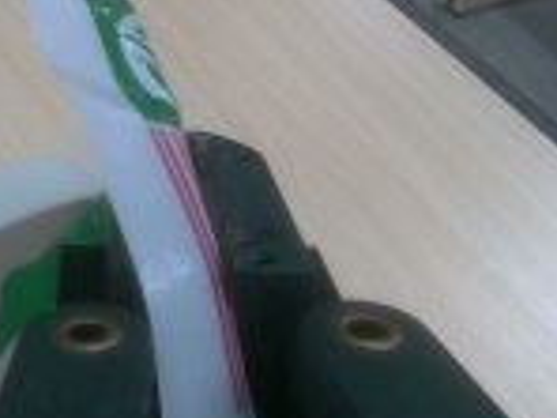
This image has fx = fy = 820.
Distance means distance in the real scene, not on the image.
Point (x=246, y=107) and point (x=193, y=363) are 378 mm apart.
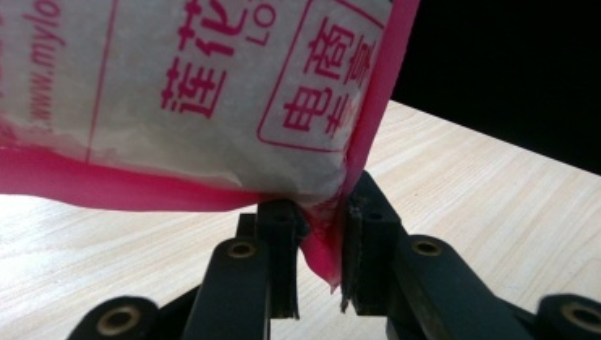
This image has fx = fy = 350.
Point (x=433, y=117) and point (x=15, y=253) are 340 mm apart.
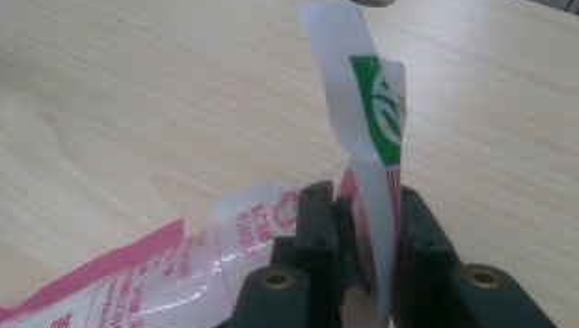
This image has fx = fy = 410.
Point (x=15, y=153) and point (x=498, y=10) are 397 mm apart.
